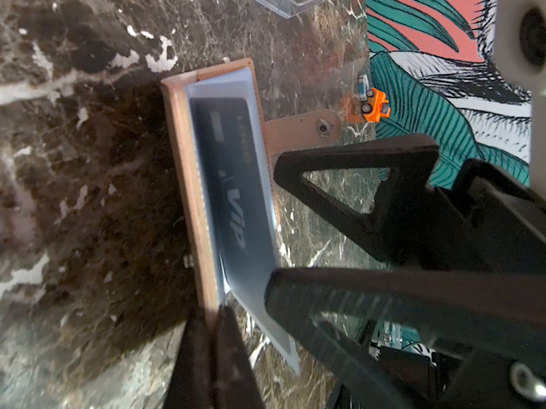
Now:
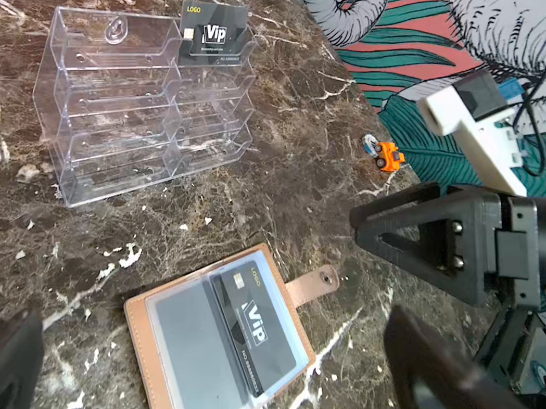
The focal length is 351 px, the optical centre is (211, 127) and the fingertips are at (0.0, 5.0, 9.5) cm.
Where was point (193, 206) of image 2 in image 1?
[240, 40]
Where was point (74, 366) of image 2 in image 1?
[41, 200]
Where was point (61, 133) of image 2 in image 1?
out of view
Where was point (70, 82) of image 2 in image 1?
out of view
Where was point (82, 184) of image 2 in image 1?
out of view
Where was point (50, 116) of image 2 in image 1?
out of view
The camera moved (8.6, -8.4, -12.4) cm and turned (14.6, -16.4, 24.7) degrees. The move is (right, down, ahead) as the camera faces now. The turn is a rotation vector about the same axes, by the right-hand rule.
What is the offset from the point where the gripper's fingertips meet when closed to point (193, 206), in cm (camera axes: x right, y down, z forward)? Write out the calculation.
In image 1: (240, 40)
Lens distortion: small
Corrected for the turn = (240, 40) rotated by (-14.6, 16.4, -24.7) degrees = (319, 101)
Shift in x = 319 - 193 = 126 px
Pixels from centre = 319 - 211 = 108 px
Depth = (focal length * move right - pixels from centre * move ahead) / shift = (351 * 8.6 - 108 * (-12.4)) / 126 = (3018.6 - (-1339.2)) / 126 = 4357.8 / 126 = 34.6 cm
Right of the camera: about -1.8 cm
Down from the camera: about 7.3 cm
Offset = (right, down, depth) - fingertips = (-1.8, 7.3, 34.6) - (0.0, 5.0, 9.5) = (-1.8, 2.3, 25.1) cm
Between the fingers? no
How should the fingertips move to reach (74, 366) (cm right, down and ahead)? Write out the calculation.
In image 1: (41, 200)
Lens distortion: small
Corrected for the turn = (41, 200) rotated by (-14.6, 16.4, -24.7) degrees = (204, 336)
Shift in x = 204 - 74 = 130 px
Pixels from centre = 204 - 211 = -7 px
Depth = (focal length * move right - pixels from centre * move ahead) / shift = (351 * 8.6 - (-7) * (-12.4)) / 130 = (3018.6 - 86.8) / 130 = 2931.8 / 130 = 22.6 cm
Right of the camera: about -8.8 cm
Down from the camera: about 14.5 cm
Offset = (right, down, depth) - fingertips = (-8.8, 14.5, 22.6) - (0.0, 5.0, 9.5) = (-8.8, 9.5, 13.1) cm
Between the fingers? no
